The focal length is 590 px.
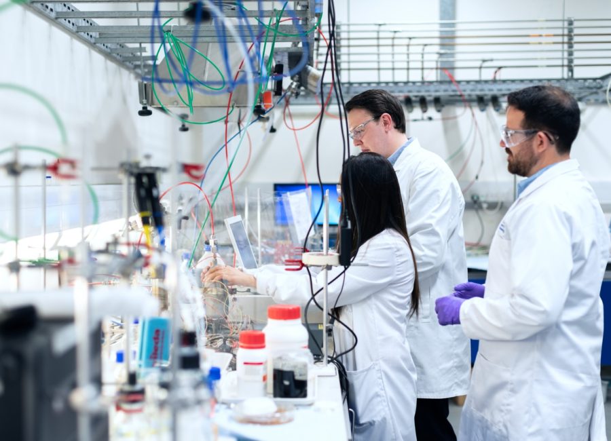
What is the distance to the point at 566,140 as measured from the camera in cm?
143

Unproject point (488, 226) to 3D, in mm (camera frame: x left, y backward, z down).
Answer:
(-1213, -3932, 38)

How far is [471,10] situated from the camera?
3.95 meters

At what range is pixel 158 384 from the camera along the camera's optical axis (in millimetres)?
812

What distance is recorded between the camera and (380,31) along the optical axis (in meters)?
3.50

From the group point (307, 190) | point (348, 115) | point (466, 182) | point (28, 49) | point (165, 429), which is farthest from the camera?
point (466, 182)

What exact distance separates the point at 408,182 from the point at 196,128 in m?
1.76

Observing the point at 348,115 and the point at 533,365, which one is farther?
the point at 348,115

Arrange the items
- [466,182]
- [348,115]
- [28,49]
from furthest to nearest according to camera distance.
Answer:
[466,182] → [348,115] → [28,49]

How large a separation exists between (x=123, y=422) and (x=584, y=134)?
3.70 metres

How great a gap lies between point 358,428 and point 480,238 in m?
2.69

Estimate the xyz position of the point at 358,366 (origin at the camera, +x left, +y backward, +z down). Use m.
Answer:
(-0.14, -1.51, 0.37)

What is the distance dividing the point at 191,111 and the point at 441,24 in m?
2.53

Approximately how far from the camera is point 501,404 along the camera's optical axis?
143cm

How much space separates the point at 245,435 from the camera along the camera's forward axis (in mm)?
1012

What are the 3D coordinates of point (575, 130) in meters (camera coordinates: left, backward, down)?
(-0.64, -1.41, -0.21)

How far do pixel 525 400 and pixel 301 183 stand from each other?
258 centimetres

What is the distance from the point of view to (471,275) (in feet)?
10.4

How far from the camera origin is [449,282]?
6.29 ft

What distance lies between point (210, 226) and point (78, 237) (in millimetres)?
453

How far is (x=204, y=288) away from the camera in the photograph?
1697 millimetres

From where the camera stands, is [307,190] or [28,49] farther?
[307,190]

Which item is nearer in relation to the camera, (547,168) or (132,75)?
(547,168)
